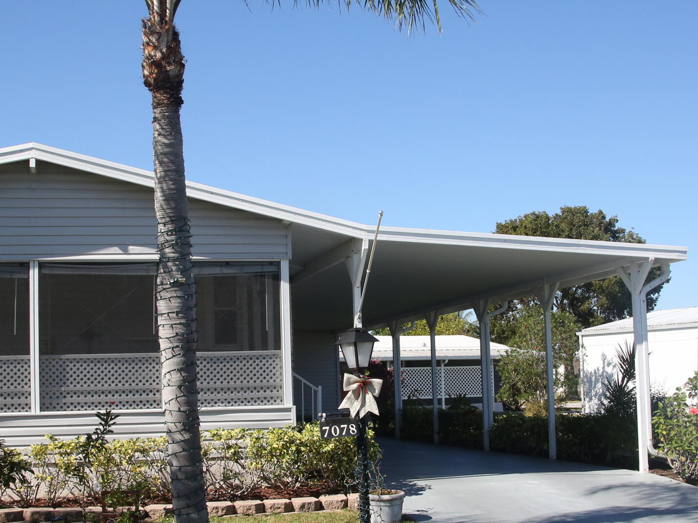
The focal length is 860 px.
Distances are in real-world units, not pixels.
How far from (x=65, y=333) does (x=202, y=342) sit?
240 cm

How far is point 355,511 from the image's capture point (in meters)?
9.55

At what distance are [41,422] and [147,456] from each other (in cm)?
195

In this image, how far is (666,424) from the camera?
12.0 meters

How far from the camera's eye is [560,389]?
26346 millimetres

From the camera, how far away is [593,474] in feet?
41.4

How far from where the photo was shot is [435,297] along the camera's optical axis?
18.3m

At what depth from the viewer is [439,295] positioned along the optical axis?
17960 mm

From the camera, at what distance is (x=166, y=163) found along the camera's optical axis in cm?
720

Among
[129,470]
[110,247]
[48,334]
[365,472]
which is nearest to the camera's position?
[365,472]

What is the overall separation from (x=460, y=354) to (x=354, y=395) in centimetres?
2681

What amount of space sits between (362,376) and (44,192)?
5.71 m

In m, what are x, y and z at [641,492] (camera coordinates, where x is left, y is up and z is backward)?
(-3.70, -2.94, -10.90)

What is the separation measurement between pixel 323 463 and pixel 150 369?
2.79 metres

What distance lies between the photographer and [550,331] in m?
14.7

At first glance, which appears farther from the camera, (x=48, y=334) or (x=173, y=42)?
(x=48, y=334)

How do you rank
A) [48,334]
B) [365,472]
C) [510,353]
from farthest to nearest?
[510,353]
[48,334]
[365,472]

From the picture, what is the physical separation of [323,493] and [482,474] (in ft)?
11.7

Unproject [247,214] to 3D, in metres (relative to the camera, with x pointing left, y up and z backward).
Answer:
(1.39, 0.62, -11.72)

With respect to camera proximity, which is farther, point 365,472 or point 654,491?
point 654,491

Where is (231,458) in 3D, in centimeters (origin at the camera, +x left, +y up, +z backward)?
(138, -232, -997)

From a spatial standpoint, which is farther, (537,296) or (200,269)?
(537,296)

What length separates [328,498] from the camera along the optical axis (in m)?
9.83
